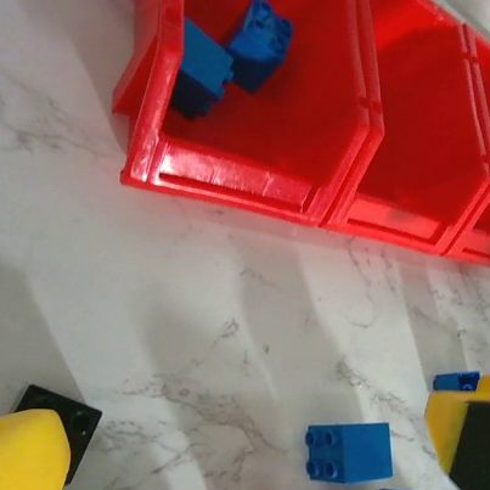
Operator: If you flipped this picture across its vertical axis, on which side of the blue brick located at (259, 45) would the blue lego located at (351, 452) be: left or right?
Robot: left
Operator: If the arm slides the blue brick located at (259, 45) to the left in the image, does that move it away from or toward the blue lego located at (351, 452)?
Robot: away from
